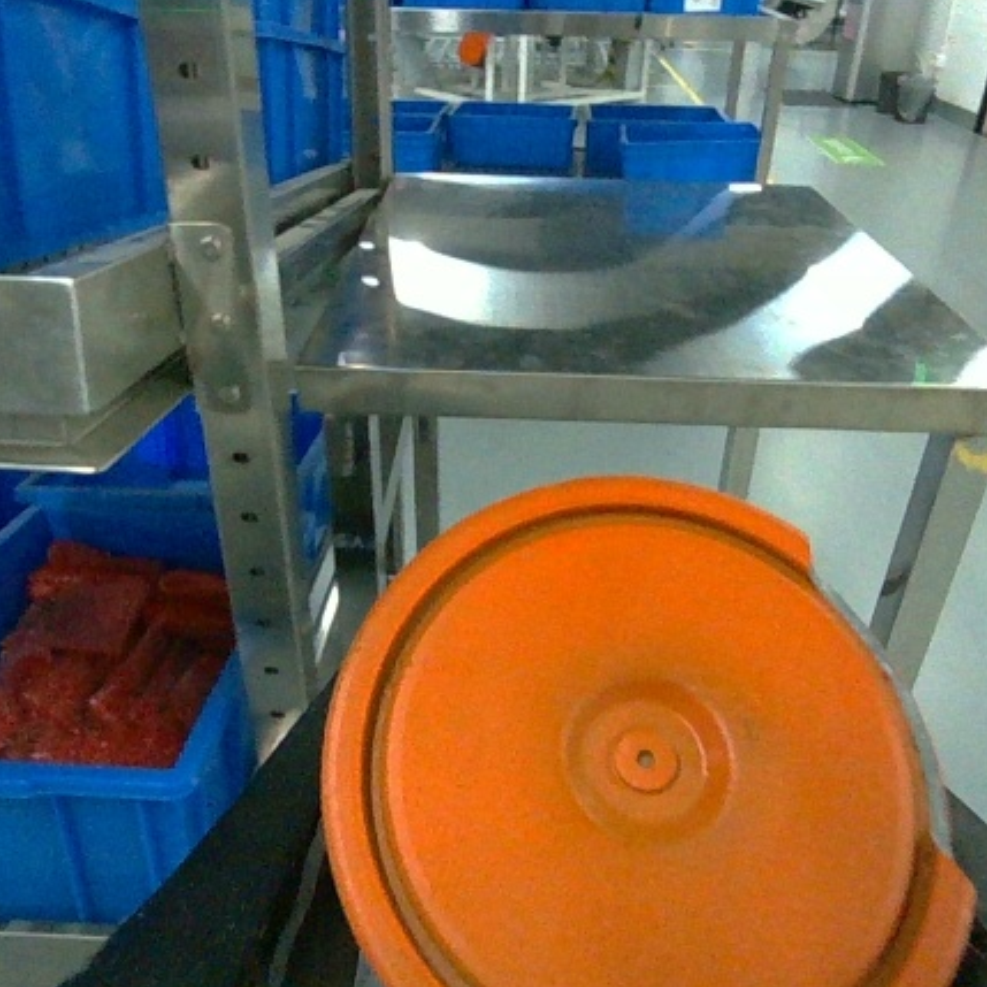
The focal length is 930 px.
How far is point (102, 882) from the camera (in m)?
0.739
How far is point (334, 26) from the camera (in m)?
1.122
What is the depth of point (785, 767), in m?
0.066
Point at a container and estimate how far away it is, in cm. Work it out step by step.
Position in the image: (610, 725)
Edges: (325, 741), (928, 743)
Span in pixels = √((928 − 325)² + (743 − 741)²) = 603 px
Real span ≈ 4.4 cm
Depth = focal length × real span ÷ span in pixels = 930 × 4.4 ÷ 603 = 6.8 cm
